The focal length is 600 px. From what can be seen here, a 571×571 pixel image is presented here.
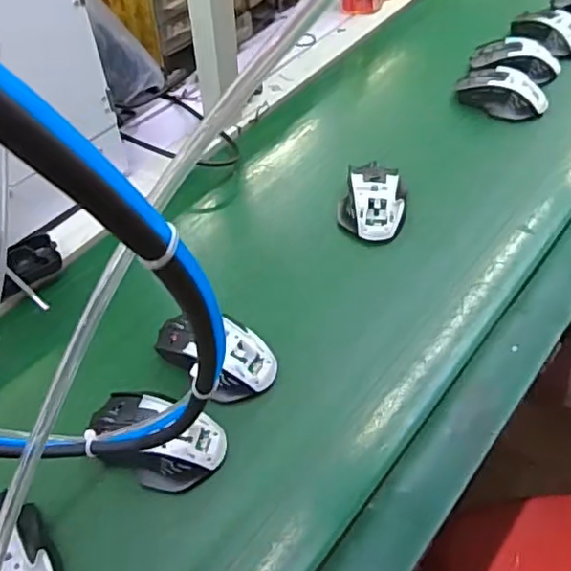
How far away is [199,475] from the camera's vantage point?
1.563 ft

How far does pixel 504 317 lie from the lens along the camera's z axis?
58.6 cm

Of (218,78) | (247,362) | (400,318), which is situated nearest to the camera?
(247,362)

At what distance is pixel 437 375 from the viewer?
0.552 metres

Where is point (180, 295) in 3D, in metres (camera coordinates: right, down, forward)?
(-0.032, 0.003, 0.180)

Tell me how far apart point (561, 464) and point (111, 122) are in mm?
1159

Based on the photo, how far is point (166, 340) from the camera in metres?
0.557

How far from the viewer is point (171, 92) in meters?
0.851

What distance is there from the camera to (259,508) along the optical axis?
481 millimetres

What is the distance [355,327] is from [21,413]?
343 mm

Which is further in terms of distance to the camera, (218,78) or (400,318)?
(218,78)

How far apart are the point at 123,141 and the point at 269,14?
1.369 feet

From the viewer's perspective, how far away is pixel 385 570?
0.431 m

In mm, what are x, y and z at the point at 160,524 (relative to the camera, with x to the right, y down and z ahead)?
(-101, 193, 468)

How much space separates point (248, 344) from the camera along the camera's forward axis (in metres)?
0.546

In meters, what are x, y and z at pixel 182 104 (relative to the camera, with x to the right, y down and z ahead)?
(-0.146, -0.253, 0.839)

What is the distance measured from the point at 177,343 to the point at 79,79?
294mm

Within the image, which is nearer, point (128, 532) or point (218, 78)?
point (128, 532)

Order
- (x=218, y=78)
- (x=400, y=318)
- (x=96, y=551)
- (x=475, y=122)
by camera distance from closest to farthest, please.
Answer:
(x=96, y=551), (x=400, y=318), (x=218, y=78), (x=475, y=122)

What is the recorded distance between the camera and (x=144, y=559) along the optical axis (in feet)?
1.491

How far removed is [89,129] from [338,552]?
0.494 m

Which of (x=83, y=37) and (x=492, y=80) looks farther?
(x=492, y=80)

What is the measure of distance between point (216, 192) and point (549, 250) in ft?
1.242
